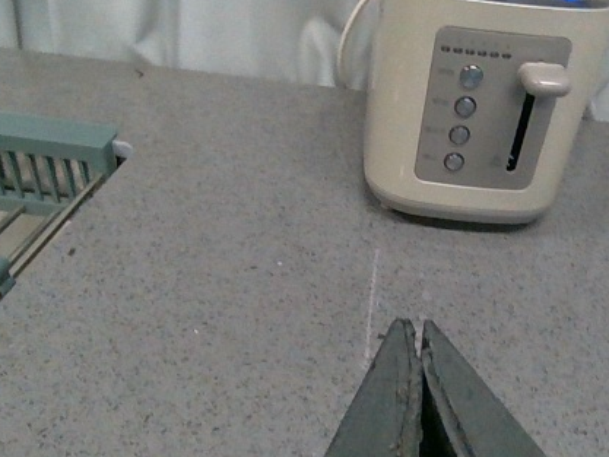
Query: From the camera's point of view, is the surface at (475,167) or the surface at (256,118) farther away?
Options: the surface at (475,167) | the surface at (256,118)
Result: the surface at (256,118)
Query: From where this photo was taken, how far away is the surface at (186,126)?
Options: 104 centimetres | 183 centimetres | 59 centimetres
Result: 59 centimetres
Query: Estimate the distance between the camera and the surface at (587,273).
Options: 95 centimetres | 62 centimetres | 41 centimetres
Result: 41 centimetres
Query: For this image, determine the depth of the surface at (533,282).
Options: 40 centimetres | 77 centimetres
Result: 40 centimetres
